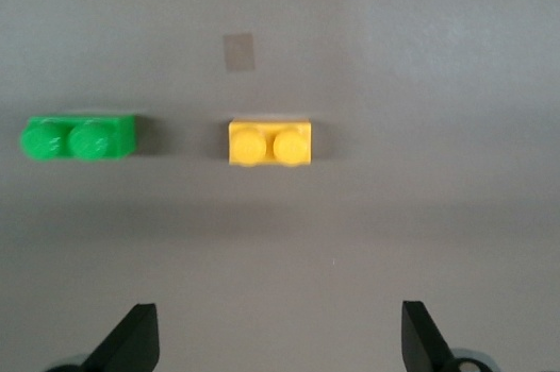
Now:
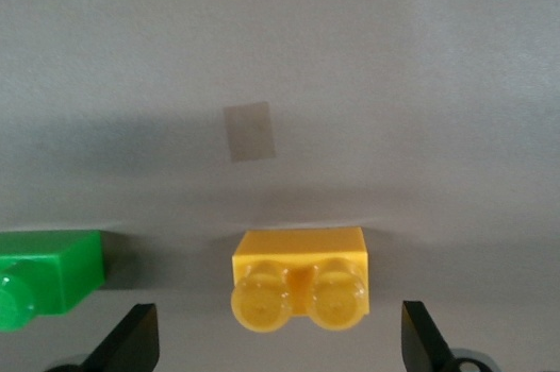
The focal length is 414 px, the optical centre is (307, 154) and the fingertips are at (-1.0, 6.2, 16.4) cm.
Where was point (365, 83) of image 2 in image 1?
[315, 25]
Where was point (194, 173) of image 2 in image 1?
[201, 78]
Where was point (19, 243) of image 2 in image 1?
[83, 116]
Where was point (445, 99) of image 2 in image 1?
[364, 38]
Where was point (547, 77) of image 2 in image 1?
[426, 29]
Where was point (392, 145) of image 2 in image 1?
[330, 67]
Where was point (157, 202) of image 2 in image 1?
[174, 96]
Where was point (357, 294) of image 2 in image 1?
[303, 144]
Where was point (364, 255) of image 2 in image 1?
[308, 127]
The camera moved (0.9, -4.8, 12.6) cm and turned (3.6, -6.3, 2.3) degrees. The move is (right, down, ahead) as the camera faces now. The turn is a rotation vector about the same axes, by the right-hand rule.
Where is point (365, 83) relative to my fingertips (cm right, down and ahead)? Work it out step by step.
In image 1: (315, 25)
Lens distortion: small
Corrected for the turn = (315, 25) rotated by (-3.6, 6.3, -2.3) degrees = (356, 51)
Shift in y = 51 − 83 = -32 px
Pixels from centre = 51 − 154 = -103 px
Depth = (focal length × move down − pixels from centre × move ahead) ÷ shift = (414 × (-4.8) − (-103) × 12.6) ÷ (-32) = (-1987.2 − (-1297.8)) ÷ (-32) = -689.4 ÷ (-32) = 21.5 cm
Right of the camera = (x − centre x) × depth ÷ focal length = (365 − 307) × 21.5 ÷ 414 = 3.0 cm
Down from the camera = (y − centre y) × depth ÷ focal length = (83 − 154) × 21.5 ÷ 414 = -3.7 cm
Offset = (right, down, depth) − fingertips = (3.0, -3.7, 21.5) − (-1.0, 6.2, 16.4) = (4.0, -9.9, 5.1) cm
If I closed now, would that point be between the fingertips? no
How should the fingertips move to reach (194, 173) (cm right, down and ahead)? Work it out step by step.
In image 1: (201, 78)
Lens distortion: small
Corrected for the turn = (201, 78) rotated by (-3.6, 6.3, -2.3) degrees = (247, 109)
Shift in y = 109 − 173 = -64 px
Pixels from centre = 109 − 154 = -45 px
Depth = (focal length × move down − pixels from centre × move ahead) ÷ shift = (414 × (-4.8) − (-45) × 12.6) ÷ (-64) = (-1987.2 − (-567)) ÷ (-64) = -1420.2 ÷ (-64) = 22.2 cm
Right of the camera = (x − centre x) × depth ÷ focal length = (194 − 307) × 22.2 ÷ 414 = -6.1 cm
Down from the camera = (y − centre y) × depth ÷ focal length = (173 − 154) × 22.2 ÷ 414 = 1.0 cm
Offset = (right, down, depth) − fingertips = (-6.1, 1.0, 22.2) − (-1.0, 6.2, 16.4) = (-5.1, -5.2, 5.8) cm
If I closed now, would that point be between the fingertips? no
